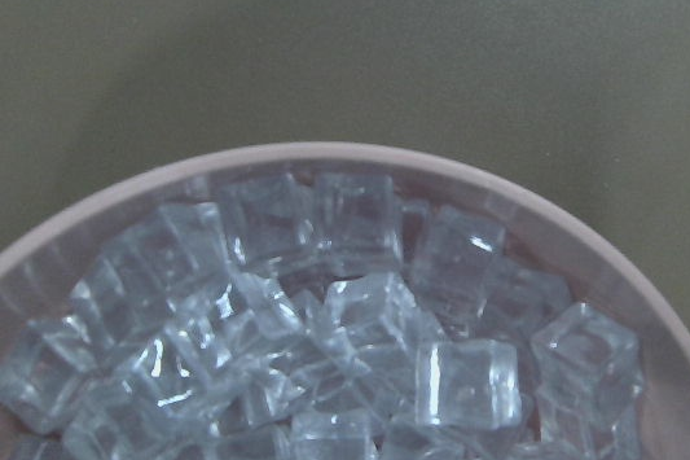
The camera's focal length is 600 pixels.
**Question:** Judging by the image, how wide do you think the ice at column 467, row 380 is (centimeters)?
**Answer:** 2.8 cm

**Question:** What's the camera depth reading for the ice at column 467, row 380 (centimeters)?
**Answer:** 16.8 cm

